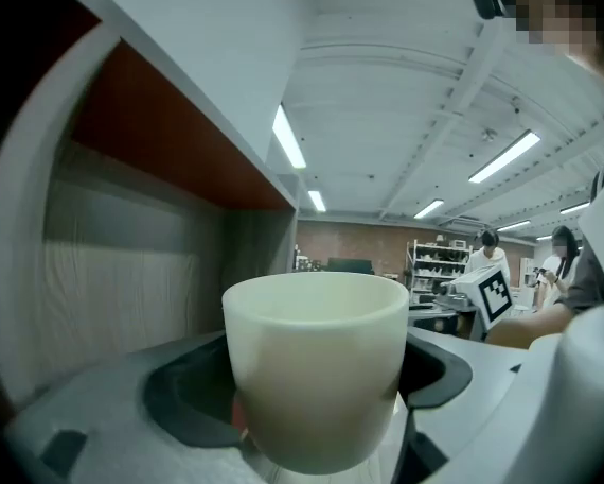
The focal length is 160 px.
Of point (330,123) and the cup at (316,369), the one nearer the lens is the cup at (316,369).
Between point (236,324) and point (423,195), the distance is 4.0 metres.
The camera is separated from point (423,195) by 2.9 metres.
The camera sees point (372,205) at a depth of 3.8 metres.
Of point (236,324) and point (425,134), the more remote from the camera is point (425,134).
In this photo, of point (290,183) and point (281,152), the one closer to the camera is point (290,183).
